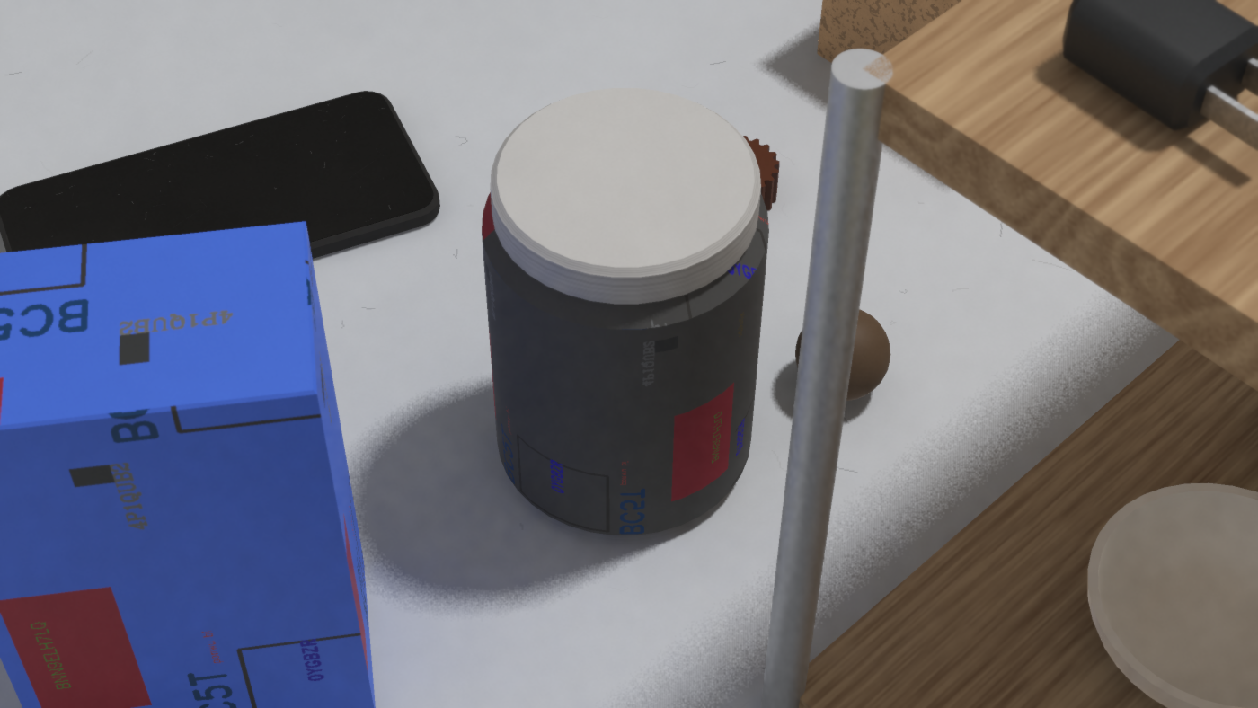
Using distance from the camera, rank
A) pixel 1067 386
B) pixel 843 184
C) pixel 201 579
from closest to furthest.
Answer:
pixel 843 184, pixel 201 579, pixel 1067 386

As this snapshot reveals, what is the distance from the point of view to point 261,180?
0.73 m

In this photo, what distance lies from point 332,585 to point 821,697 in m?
0.15

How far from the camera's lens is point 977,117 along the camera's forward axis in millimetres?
389

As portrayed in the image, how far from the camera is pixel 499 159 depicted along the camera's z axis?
0.57 m

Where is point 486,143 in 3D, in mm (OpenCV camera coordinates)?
(-55, -82, 757)

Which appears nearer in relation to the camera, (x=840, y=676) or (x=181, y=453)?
(x=181, y=453)

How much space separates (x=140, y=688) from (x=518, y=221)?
0.17 meters

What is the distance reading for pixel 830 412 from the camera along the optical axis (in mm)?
474

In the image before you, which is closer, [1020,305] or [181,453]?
[181,453]

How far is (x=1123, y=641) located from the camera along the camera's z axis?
1.911 ft

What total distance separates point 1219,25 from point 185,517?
0.28 meters

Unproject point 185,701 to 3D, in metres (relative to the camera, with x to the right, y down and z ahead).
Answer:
(-0.129, 0.101, 0.564)

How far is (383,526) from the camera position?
0.64 m

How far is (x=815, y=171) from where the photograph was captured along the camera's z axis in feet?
2.45

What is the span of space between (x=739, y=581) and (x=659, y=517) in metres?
0.03

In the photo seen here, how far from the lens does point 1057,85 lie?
396mm
